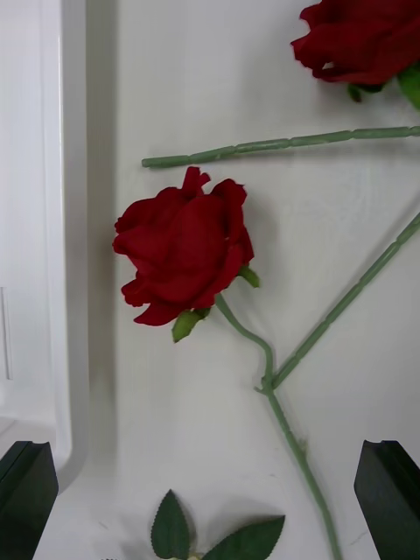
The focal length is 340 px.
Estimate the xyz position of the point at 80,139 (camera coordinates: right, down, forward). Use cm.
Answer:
(-7.7, -8.5, 20.7)

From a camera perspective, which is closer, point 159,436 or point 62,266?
point 62,266

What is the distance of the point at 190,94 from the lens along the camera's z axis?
219 mm

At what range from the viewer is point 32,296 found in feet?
0.818

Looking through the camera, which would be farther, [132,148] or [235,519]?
[235,519]

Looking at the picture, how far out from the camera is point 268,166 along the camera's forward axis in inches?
8.57

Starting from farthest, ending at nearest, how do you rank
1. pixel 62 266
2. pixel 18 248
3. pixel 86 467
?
pixel 86 467 > pixel 18 248 > pixel 62 266

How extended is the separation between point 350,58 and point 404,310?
0.149 m

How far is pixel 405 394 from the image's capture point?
0.739 ft

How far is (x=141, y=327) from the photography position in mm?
252

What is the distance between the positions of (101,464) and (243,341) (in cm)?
16.0

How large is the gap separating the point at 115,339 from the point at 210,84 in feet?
0.615

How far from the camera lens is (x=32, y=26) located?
0.217m

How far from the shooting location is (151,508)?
0.276 metres

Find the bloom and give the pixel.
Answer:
(184, 249)

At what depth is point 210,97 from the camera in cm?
21.7

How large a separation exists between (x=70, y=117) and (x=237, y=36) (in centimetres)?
11.3

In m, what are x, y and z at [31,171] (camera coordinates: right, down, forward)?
(-0.121, -0.074, 0.234)
